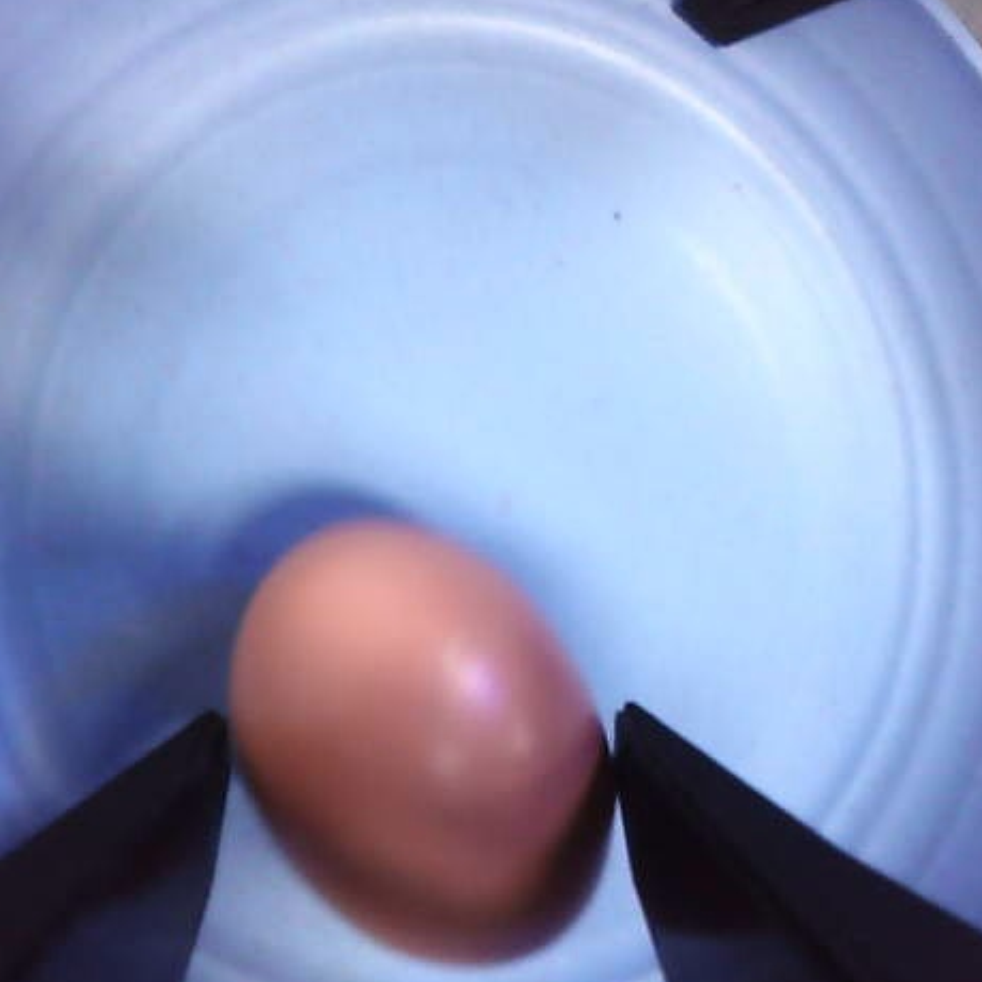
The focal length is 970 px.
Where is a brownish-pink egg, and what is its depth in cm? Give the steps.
Pixel: (420, 737)
Endpoints: (298, 548), (543, 939)
Size in pixels = √((543 − 298)² + (939 − 548)²) = 461 px
Real size ≈ 5.5 cm
Distance from the camera = focal length × real size / size in pixels = 970 × 5.5 / 461 = 11.6 cm
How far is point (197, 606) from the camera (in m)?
0.149
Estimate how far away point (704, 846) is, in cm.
9.4
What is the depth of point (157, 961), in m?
0.098
